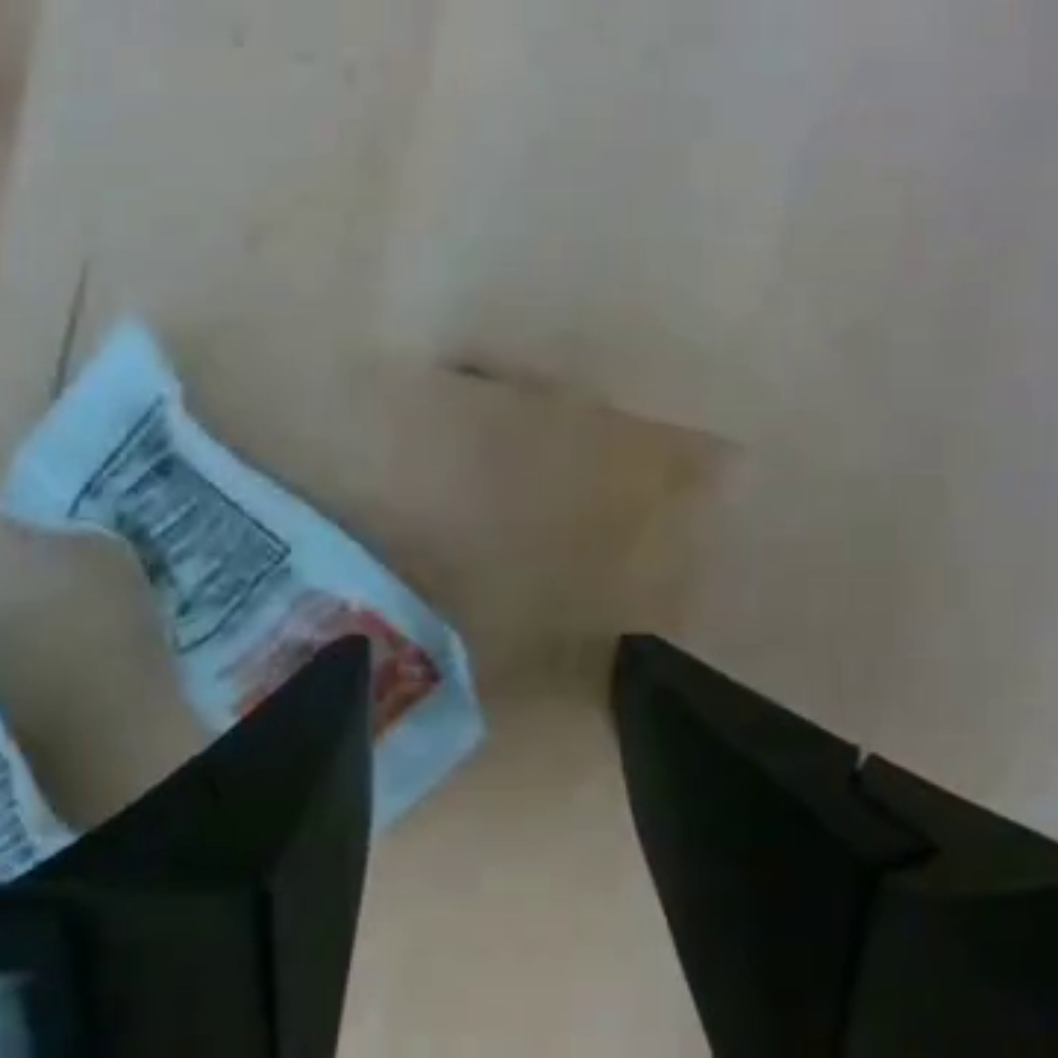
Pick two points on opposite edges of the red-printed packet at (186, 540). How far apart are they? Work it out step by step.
True span ~ 6.3 cm
Edges: (50, 407), (436, 785)
Span in the image = sqrt((436 - 50)**2 + (785 - 407)**2) = 540 px
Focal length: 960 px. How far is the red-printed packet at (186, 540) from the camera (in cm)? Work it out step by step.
Depth = focal length * true span / span in the image = 960 * 6.3 / 540 = 11.2 cm
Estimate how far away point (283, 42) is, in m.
0.107
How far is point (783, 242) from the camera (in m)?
0.105
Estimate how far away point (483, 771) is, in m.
0.113
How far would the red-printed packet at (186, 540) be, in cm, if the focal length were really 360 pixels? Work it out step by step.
Depth = focal length * true span / span in the image = 360 * 6.3 / 540 = 4.2 cm
